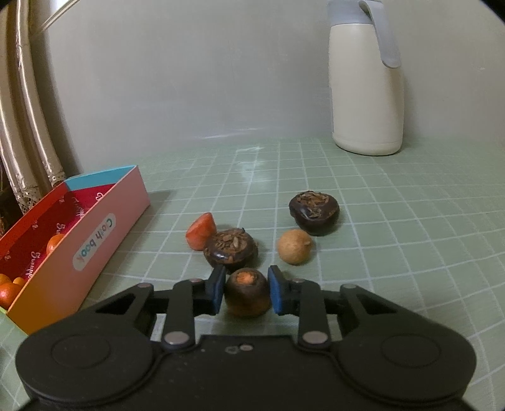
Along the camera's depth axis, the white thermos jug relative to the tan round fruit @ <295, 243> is farther.
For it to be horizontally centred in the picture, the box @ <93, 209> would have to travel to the right.
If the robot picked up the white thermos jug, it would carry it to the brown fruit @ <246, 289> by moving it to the left in the frame.
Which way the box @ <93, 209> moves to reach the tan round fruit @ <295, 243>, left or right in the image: right.
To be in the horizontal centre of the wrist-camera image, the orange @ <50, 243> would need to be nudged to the right.
